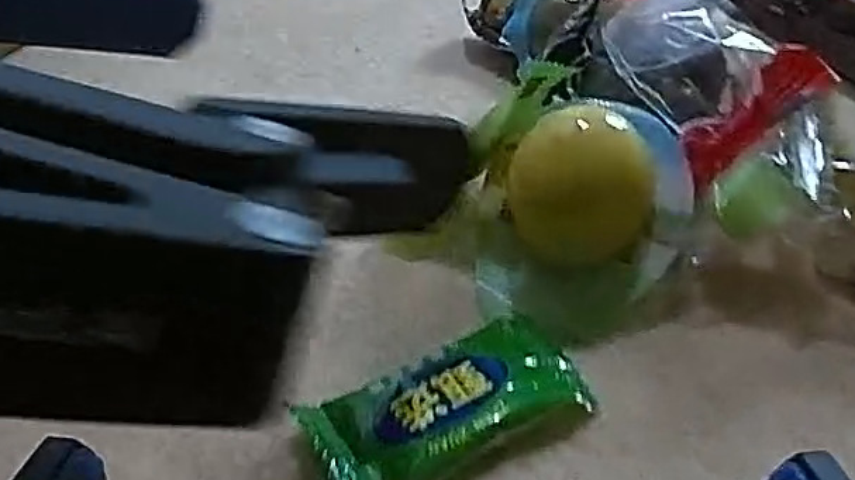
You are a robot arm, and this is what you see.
After swapping the green wrapper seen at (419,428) with the yellow candy seen at (582,173), is the green wrapper on the right or left side of the yellow candy seen at (582,173), as seen by the camera?
=> right
If each object's y is its pixel distance from the top edge of the image, which is nearer zero, the green wrapper or the yellow candy seen at (582,173)?
=> the yellow candy
Is the yellow candy seen at (582,173) neither right of the centre nor in the exact middle of the photo?
=> no
If the photo is rotated 90 degrees clockwise, which ends up farther left: the yellow candy seen at (582,173) or the green wrapper?
=> the green wrapper
